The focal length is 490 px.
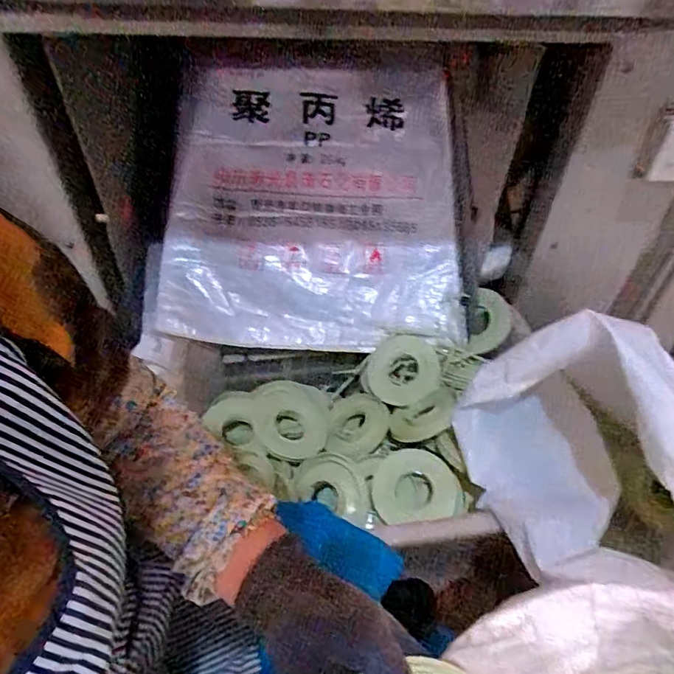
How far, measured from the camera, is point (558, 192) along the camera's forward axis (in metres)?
0.881

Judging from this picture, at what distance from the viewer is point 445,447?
0.797 m

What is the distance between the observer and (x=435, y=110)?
3.199ft

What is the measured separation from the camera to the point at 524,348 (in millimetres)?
658

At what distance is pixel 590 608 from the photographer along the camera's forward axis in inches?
16.39

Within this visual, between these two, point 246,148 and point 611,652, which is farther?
point 246,148

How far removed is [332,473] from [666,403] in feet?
1.478

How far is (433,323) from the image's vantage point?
0.940 meters

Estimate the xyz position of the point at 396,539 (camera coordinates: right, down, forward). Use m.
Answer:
(0.078, 0.265, 0.649)

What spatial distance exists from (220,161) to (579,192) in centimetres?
68.7

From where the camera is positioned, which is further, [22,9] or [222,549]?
[22,9]

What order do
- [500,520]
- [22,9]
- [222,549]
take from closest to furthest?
[222,549]
[22,9]
[500,520]

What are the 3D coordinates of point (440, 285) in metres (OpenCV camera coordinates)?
(0.201, -0.100, 0.961)

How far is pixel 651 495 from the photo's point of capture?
3.180 feet

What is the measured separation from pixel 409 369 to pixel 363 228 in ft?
0.985

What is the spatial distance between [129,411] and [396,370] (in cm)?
60.5

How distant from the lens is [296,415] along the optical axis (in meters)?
0.901

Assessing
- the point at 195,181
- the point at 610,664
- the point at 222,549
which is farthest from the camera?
the point at 195,181

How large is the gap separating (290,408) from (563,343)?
1.619ft

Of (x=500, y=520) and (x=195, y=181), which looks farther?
(x=195, y=181)

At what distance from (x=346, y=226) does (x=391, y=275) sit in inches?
5.20

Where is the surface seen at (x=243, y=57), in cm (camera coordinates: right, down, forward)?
(-18.9, -56.8, 100.5)

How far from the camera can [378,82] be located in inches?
39.36
